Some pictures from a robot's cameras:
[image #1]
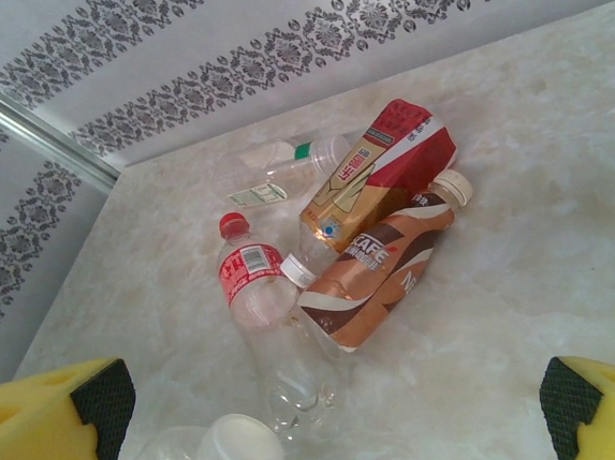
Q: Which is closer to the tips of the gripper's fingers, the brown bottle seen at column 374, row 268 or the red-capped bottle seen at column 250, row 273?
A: the brown bottle
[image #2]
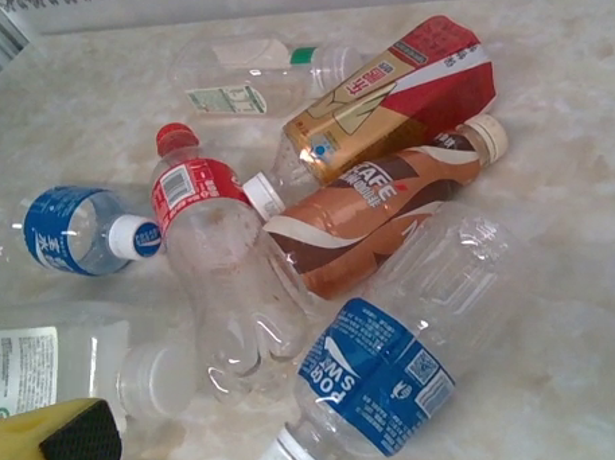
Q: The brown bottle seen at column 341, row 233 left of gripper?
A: yes
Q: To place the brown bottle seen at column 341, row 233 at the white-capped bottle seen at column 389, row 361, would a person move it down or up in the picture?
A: down
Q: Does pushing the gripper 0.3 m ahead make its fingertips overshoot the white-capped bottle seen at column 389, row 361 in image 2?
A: yes
